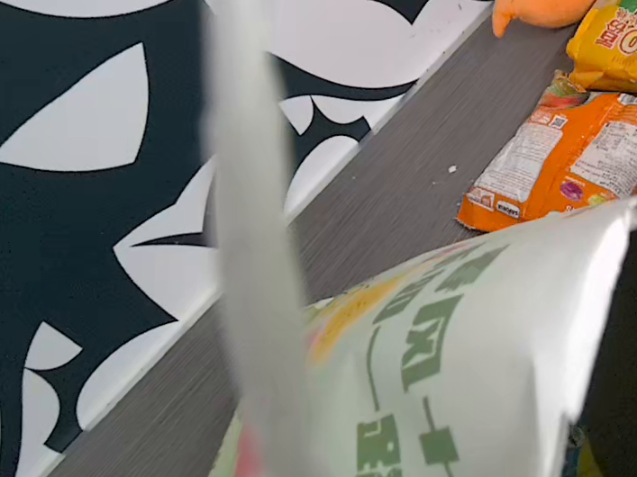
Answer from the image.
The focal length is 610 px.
Operator: In terms of distance to the camera, which is greater: the spot at (186, 48) or the spot at (607, 156)?
Robot: spot at (186, 48)
Operator: From where the camera is, is the spot at (607, 52) the more distant one compared to the spot at (74, 453)? Yes or no?
Robot: no
Operator: Checking: how far is the spot at (285, 72) from the spot at (74, 453) (centimeters)? Digits only.
Robot: 32.1
Operator: Checking: how far is the spot at (88, 211) from my camera right now (centimeters)? Digits only.
Robot: 52.4
Operator: depth of the spot at (186, 71)
I need it in centimeters. Digits only.
Robot: 52.9
Operator: distance from camera to the spot at (285, 72) (centimeters)? Digits only.
Robot: 57.3
Operator: What's the as-the-crow-flies distance from the spot at (186, 71) to the spot at (88, 211) (centimeters)? Digits only.
Robot: 12.0
Operator: Next, the distance between the spot at (607, 52) and the spot at (607, 156). I need it in centimeters. Digits only.
Robot: 10.3
